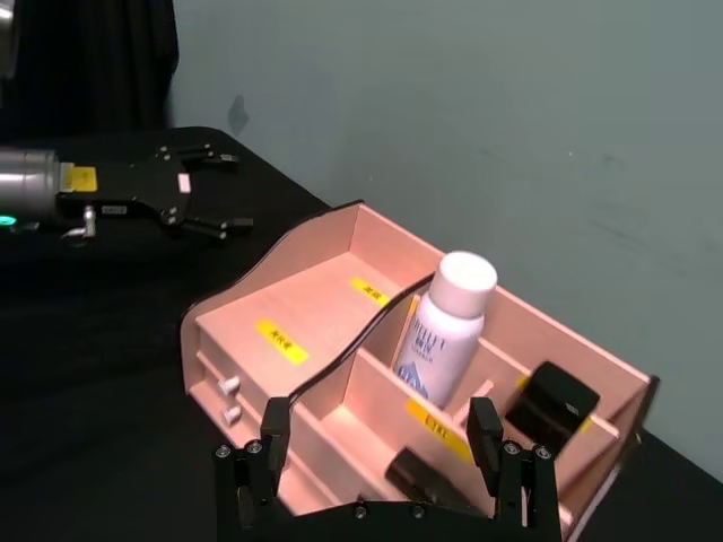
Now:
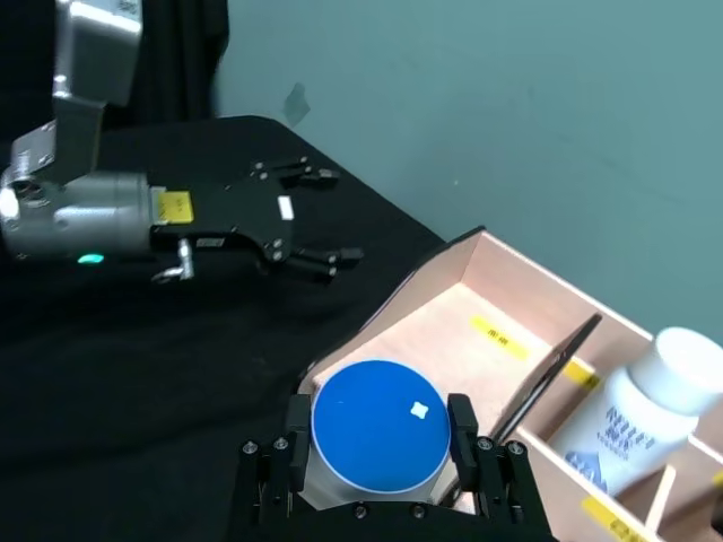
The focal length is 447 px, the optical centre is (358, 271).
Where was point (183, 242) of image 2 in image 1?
[88, 208]
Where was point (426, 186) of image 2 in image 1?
[347, 183]
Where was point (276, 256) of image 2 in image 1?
[170, 221]
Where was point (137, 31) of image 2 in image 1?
[8, 17]
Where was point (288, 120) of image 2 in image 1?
[232, 129]
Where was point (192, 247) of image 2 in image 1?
[97, 213]
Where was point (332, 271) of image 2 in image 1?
[222, 235]
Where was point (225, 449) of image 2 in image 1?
[128, 392]
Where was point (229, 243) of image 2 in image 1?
[132, 211]
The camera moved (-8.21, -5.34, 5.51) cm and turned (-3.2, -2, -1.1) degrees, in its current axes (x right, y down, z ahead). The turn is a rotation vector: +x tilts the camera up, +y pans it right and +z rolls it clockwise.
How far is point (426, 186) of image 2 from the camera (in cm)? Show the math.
In image 1: (347, 183)
Lens distortion: small
Without the rotation = (347, 183) rotated by (3.2, 2, 1.1) degrees = (365, 157)
Shift in x = 365 − 426 = -61 px
Pixels from centre = 365 − 358 = 7 px
Depth = (focal length × move right − pixels from centre × move ahead) ÷ shift = (447 × (-8.21) − 7 × 5.51) ÷ (-61) = (-3669.87 − 38.57) ÷ (-61) = -3708.44 ÷ (-61) = 60.8 cm
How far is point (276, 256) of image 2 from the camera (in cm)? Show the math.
In image 1: (170, 221)
Lens distortion: small
Without the rotation = (170, 221) rotated by (3.2, 2, 1.1) degrees = (188, 193)
Shift in x = 188 − 276 = -88 px
Pixels from centre = 188 − 358 = -170 px
Depth = (focal length × move right − pixels from centre × move ahead) ÷ shift = (447 × (-8.21) − (-170) × 5.51) ÷ (-88) = (-3669.87 − (-936.7)) ÷ (-88) = -2733.17 ÷ (-88) = 31.1 cm
